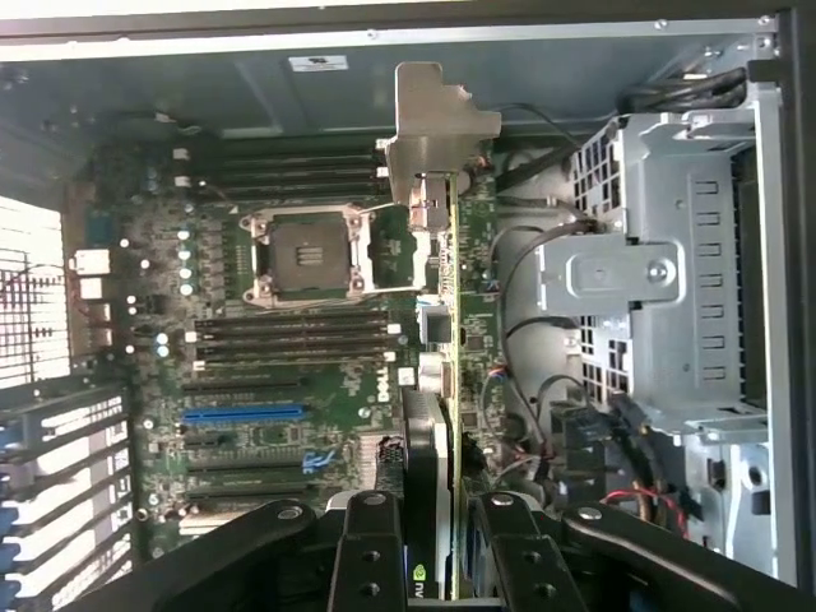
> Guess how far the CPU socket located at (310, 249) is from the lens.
0.379 m.
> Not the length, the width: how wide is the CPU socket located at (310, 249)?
0.086 m.
